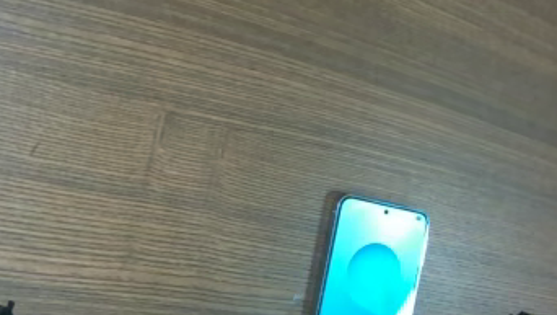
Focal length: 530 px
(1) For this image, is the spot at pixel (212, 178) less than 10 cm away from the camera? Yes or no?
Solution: No
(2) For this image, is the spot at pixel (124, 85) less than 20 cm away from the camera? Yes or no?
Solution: No
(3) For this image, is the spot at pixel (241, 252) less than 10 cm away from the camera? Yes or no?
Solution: No
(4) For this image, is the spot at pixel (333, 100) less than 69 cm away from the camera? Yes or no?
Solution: Yes
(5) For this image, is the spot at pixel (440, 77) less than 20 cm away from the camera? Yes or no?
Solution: No
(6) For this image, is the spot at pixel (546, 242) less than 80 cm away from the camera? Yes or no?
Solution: Yes
